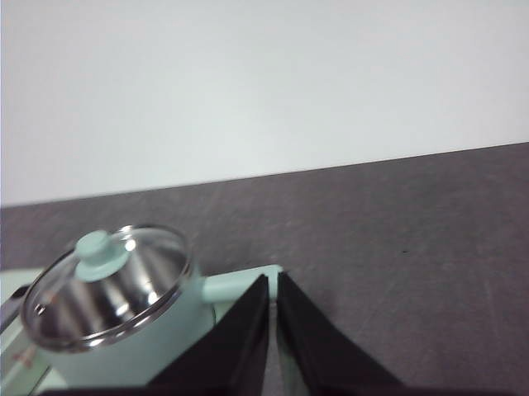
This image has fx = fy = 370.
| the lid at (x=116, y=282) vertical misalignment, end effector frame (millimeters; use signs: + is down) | 139 |
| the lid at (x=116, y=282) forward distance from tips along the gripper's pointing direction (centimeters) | 20.7 |
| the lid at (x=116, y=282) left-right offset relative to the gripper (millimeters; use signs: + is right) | -151 |
